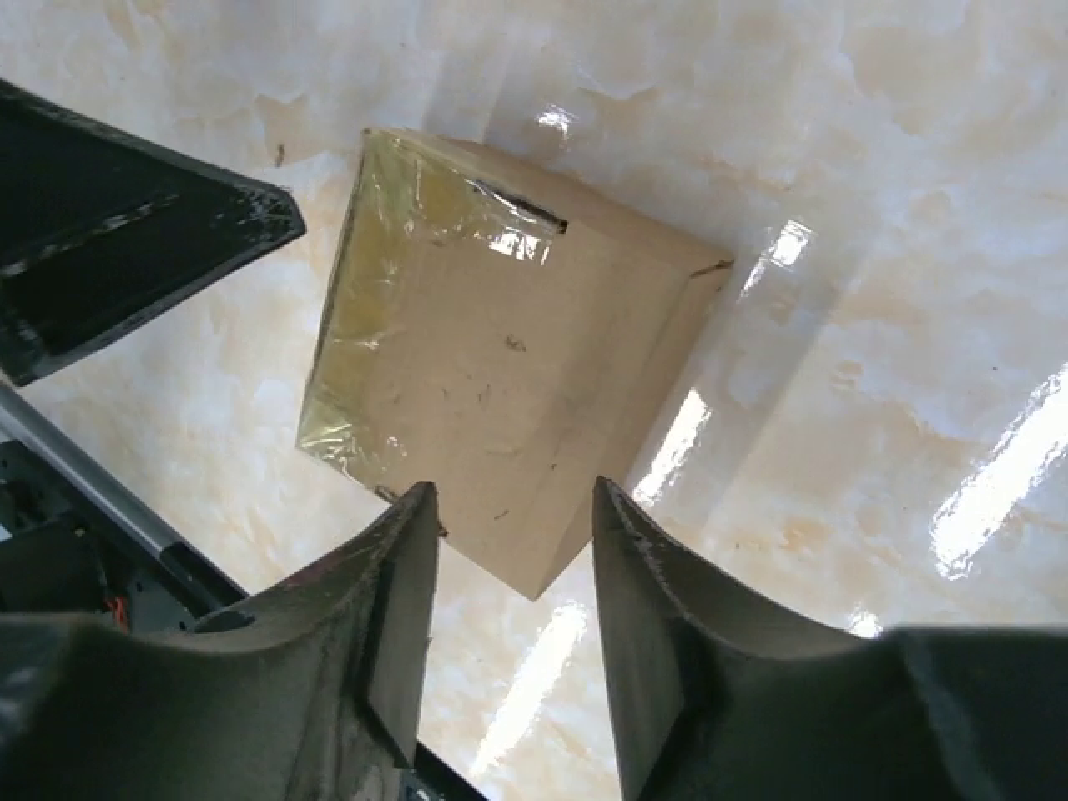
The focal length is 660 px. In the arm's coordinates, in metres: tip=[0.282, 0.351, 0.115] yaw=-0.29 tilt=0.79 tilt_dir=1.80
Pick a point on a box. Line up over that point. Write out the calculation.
Box: at (513, 317)
Going straight down, the gripper lands at: (593, 445)
Offset right in the image ≈ -0.023 m
Offset up in the image ≈ 0.037 m
Image right, in the arm's axes = (cos(yaw), sin(yaw)) = (cos(-0.29), sin(-0.29)) = (0.958, -0.286)
Image up, in the arm's axes = (-sin(yaw), cos(yaw)) = (0.286, 0.958)
Move = offset right × image right + offset up × image up = -0.023 × (0.958, -0.286) + 0.037 × (0.286, 0.958) = (-0.011, 0.042) m
Goal = tip + move = (0.282, 0.351) + (-0.011, 0.042) = (0.271, 0.393) m
Length of the move = √((-0.011)² + 0.042²) = 0.043 m
Lined up to begin with (within 0.02 m)? 0.043 ≥ 0.02, so no
